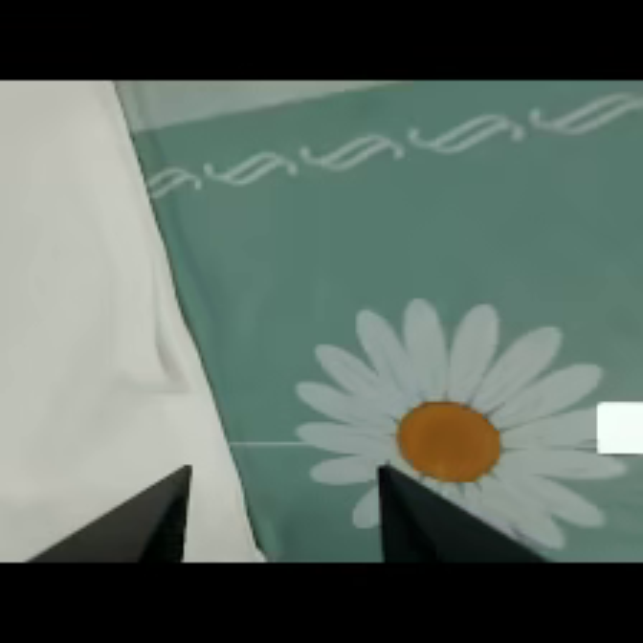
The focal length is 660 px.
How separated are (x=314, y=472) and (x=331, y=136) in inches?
5.45

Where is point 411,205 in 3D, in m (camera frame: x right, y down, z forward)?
(0.044, -0.051, 0.218)

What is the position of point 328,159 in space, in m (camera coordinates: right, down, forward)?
(0.016, -0.066, 0.218)

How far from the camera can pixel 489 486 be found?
26.0 cm

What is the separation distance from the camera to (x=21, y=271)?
0.907 ft

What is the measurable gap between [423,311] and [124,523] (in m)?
0.132

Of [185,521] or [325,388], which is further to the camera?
[325,388]

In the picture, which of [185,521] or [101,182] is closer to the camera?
[185,521]

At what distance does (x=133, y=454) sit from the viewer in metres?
0.300

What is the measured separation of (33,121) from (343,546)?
8.51 inches

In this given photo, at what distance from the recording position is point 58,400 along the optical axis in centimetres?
30.2

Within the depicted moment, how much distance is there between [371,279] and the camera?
23.4cm

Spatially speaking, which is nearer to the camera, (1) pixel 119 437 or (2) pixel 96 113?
(2) pixel 96 113

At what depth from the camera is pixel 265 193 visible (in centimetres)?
23.0

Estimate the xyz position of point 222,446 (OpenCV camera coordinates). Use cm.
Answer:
(-2.4, 3.8, 28.5)

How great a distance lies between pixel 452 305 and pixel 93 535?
0.475ft

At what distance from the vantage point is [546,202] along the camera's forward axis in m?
0.206

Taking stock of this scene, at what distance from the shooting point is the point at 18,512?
333 mm

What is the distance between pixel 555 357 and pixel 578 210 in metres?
0.051

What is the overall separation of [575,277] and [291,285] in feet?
0.316

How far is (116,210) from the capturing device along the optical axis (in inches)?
9.85
